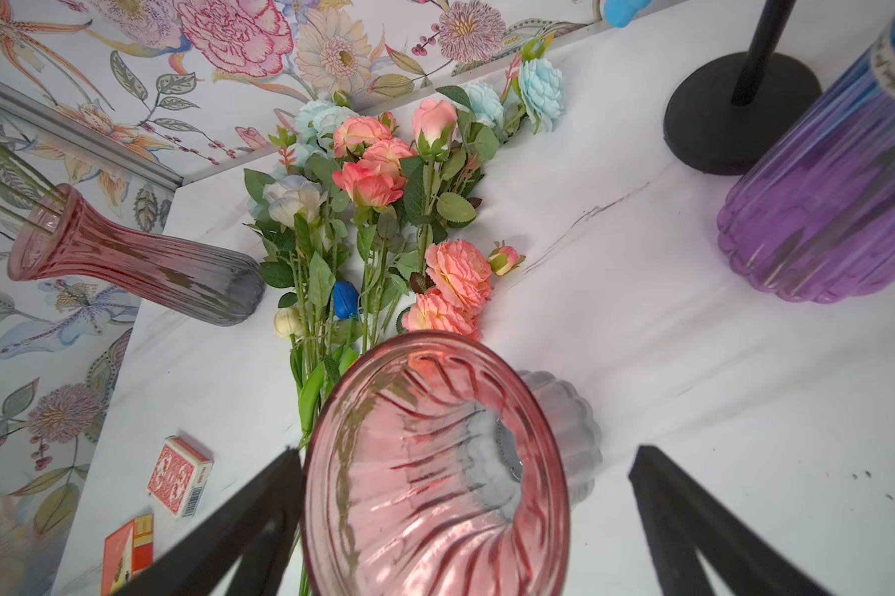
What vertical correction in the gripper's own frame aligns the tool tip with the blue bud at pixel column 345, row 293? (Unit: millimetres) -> down: 98 millimeters
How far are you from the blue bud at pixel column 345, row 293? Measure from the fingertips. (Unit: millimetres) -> 337 millimeters
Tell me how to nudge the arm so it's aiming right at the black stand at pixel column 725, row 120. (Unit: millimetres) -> right: 226 millimeters, then up: 76 millimeters
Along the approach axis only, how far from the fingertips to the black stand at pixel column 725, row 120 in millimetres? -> 263 millimeters
